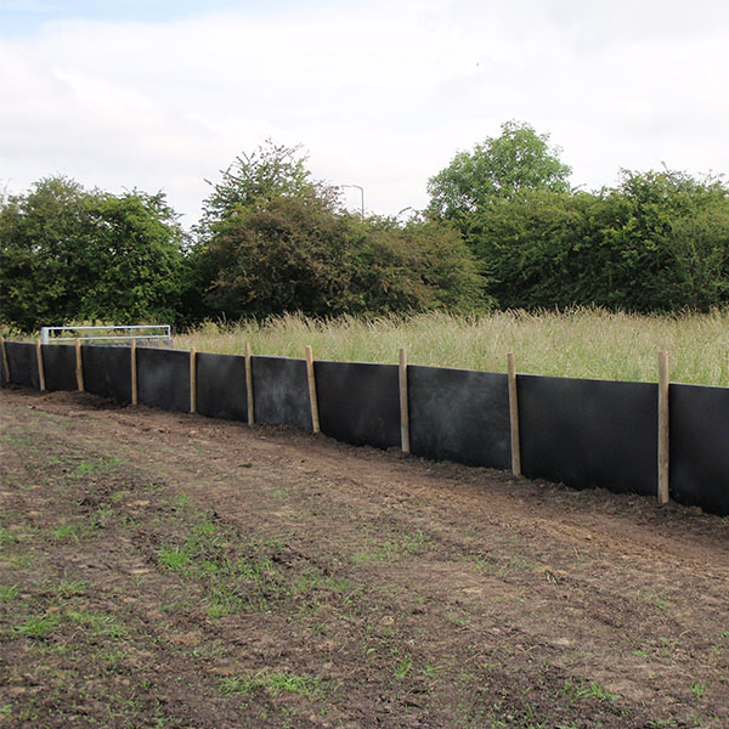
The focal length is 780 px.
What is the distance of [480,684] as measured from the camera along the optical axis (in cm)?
343

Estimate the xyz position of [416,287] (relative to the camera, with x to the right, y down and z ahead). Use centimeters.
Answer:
(134, -200, 2030)

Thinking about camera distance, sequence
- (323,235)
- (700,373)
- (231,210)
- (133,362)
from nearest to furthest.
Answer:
(700,373) → (133,362) → (323,235) → (231,210)

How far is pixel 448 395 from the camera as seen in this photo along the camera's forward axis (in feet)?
26.9

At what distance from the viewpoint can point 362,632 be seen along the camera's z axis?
3.97m

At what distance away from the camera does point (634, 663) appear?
3.61m

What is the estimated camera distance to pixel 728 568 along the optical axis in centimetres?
500

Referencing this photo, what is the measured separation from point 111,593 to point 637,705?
9.56 feet

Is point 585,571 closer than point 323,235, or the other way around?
point 585,571

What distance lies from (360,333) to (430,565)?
309 inches

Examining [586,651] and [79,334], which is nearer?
[586,651]

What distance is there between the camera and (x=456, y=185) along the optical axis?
48594mm

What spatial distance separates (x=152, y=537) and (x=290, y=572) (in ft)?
4.35

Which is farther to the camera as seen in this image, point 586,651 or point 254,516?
point 254,516

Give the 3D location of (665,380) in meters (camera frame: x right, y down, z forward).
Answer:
(2.41, 0.13, 6.26)

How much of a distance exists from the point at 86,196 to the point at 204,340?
54.5 feet

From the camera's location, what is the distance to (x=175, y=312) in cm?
2547

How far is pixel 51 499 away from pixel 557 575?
4.32 metres

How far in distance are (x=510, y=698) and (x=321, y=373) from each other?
22.2 ft

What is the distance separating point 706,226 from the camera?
17.4 meters

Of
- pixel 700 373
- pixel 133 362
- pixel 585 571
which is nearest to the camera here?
pixel 585 571

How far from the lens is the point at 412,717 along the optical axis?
10.5 feet

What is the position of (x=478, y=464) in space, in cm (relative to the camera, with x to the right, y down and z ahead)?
(115, 102, 794)
